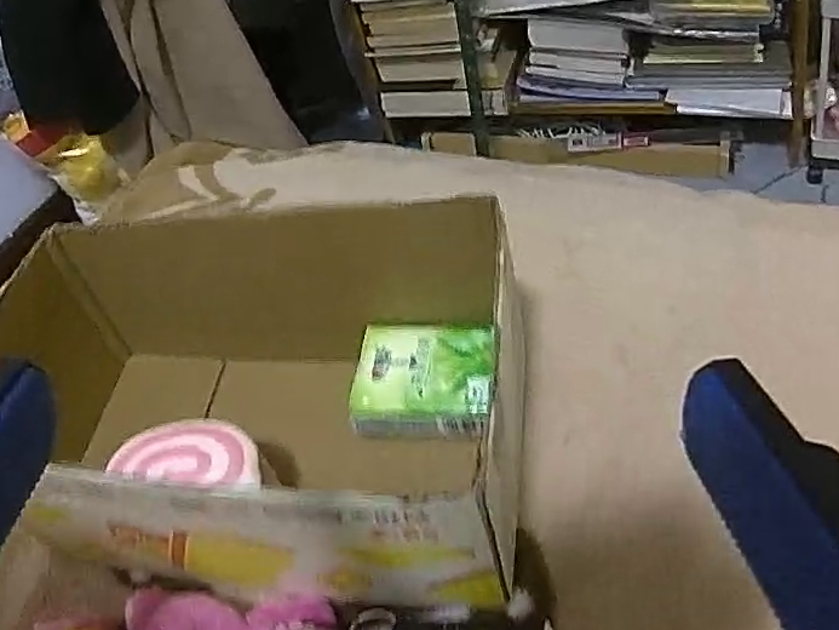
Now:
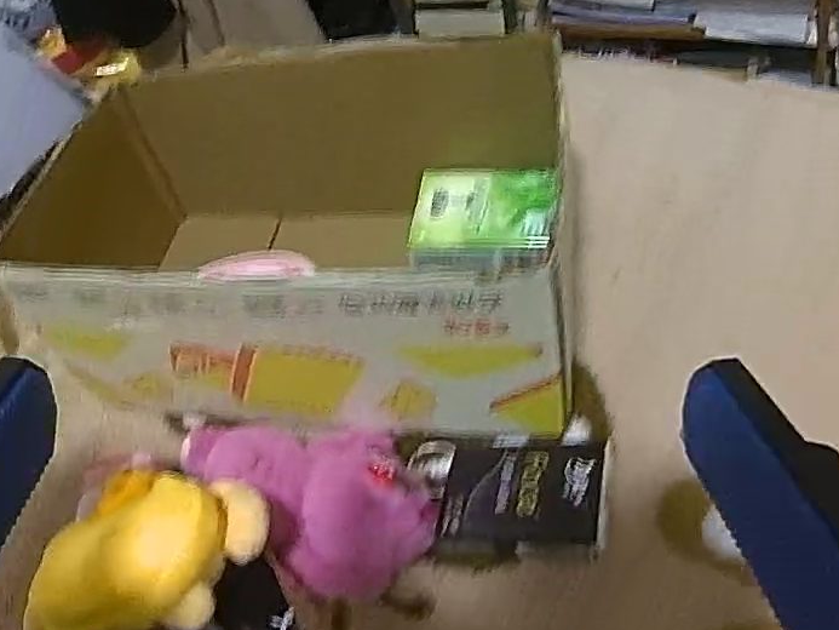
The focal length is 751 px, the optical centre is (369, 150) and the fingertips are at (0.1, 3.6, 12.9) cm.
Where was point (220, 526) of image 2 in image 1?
out of view
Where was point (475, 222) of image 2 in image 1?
[417, 386]
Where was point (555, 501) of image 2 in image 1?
out of view
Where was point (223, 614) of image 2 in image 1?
out of view
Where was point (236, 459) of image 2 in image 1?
out of view
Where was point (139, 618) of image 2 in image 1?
out of view
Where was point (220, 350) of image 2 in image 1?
[156, 531]
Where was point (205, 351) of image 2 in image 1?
[141, 530]
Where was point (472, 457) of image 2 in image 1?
[411, 629]
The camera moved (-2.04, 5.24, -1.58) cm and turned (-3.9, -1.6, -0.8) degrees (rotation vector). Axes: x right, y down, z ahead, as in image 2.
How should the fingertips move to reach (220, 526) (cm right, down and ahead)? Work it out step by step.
Match in image 1: out of view, so can't triangulate
Depth by eye ≈ 23.9 cm
Right of the camera ≈ -5.3 cm
Down from the camera ≈ 13.3 cm
From the fingertips = (right, down, depth) − fingertips = (-5.3, 13.3, 23.9) − (0.1, 3.6, 12.9) = (-5.4, 9.7, 11.0) cm
Between the fingers? no
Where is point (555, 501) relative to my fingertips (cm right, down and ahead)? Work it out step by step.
Match in image 1: out of view, so can't triangulate
Depth by eye ≈ 25.3 cm
Right of the camera ≈ 7.0 cm
Down from the camera ≈ 13.1 cm
From the fingertips = (right, down, depth) − fingertips = (7.0, 13.1, 25.3) − (0.1, 3.6, 12.9) = (6.9, 9.5, 12.4) cm
Between the fingers? no
